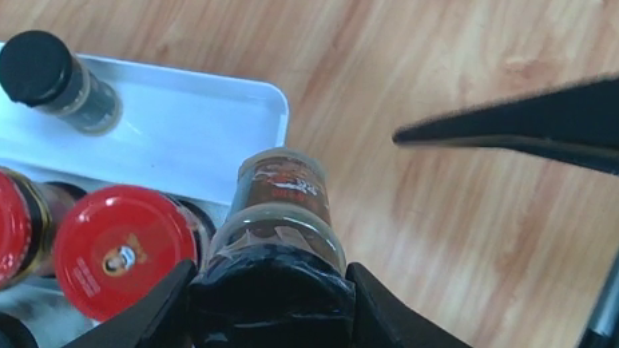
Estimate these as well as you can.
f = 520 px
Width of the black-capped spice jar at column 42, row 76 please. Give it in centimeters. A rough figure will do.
4 centimeters.

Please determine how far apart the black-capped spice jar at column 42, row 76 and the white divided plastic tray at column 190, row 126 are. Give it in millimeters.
123 millimeters.

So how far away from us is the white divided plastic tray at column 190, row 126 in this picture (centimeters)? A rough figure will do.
38 centimeters.

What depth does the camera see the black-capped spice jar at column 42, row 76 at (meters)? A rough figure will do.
0.28 meters.

